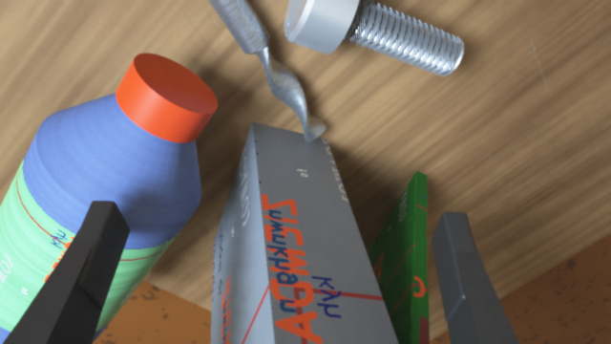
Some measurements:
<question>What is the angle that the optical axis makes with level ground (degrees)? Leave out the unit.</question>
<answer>52</answer>
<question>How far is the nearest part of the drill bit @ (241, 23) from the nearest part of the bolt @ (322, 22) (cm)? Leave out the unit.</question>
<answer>0.7</answer>
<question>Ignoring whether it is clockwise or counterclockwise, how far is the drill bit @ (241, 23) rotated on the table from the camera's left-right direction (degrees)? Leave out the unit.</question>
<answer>61</answer>
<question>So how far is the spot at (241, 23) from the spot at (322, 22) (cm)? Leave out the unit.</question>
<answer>3.2</answer>
